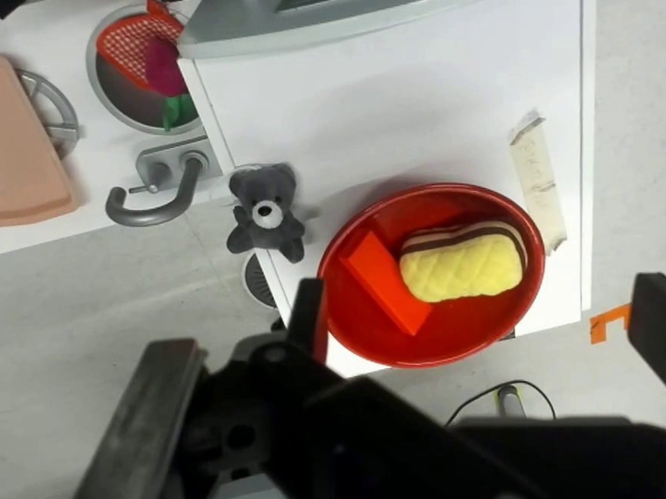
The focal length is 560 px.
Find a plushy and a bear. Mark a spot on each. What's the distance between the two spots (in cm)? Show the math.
Plushy: pixel (461, 270), depth ≈ 37.9 cm
Bear: pixel (266, 208), depth ≈ 35.6 cm
Difference in the image plane ≈ 13.4 cm
Depth difference = 37.9 - 35.6 = 2.3 cm
Total distance = sqrt(difference in the image plane^2 + depth difference^2) = sqrt(13.4^2 + 2.3^2) = 13.6 cm
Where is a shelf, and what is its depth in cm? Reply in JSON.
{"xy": [382, 112], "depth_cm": 37.1}
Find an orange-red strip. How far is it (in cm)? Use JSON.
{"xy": [385, 283], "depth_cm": 40.9}
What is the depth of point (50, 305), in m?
1.498
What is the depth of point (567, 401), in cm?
193.7
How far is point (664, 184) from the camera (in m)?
1.439
